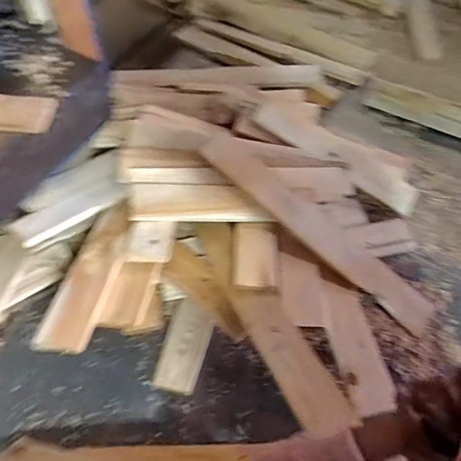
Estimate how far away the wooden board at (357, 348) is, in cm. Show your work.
Edge pixels: (327, 280), (381, 413)
Actual size ~ 22.2 cm
Size in the image = sqrt((381 - 327)**2 + (413 - 280)**2) = 144 px
Focal length ~ 430 px
Depth = focal length * actual size / size in the image = 430 * 22.2 / 144 = 66.3 cm
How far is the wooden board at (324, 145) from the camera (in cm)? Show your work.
Edge pixels: (263, 104), (417, 200)
Actual size ~ 38.1 cm
Size in the image = sqrt((417 - 263)**2 + (200 - 104)**2) = 181 px
Depth = focal length * actual size / size in the image = 430 * 38.1 / 181 = 90.5 cm
